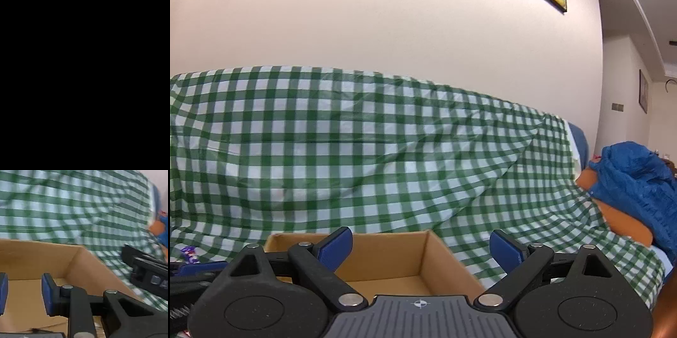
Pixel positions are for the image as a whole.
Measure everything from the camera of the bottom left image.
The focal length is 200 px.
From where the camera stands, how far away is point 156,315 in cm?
8.0

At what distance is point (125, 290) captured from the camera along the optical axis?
1.403 ft

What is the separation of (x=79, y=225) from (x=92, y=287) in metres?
0.289

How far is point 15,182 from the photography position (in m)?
0.571

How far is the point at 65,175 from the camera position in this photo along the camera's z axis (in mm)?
711

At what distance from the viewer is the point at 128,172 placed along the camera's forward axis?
1.080m

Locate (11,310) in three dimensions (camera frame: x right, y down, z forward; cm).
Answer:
(-13.1, 11.0, 35.8)

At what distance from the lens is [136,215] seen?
4.070 ft

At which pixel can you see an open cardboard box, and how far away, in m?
[31,256], 0.415 m

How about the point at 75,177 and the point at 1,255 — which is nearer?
the point at 1,255

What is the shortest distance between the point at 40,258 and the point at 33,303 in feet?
0.330

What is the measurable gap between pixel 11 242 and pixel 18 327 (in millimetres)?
159

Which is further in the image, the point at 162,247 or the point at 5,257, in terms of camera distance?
the point at 162,247

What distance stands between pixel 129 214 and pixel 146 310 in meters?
1.124

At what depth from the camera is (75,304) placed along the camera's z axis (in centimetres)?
8.7

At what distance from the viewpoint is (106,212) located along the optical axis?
33.07 inches

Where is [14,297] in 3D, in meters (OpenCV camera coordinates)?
(-0.139, 0.091, 0.392)

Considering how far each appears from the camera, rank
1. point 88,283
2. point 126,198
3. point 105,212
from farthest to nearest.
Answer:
1. point 126,198
2. point 105,212
3. point 88,283
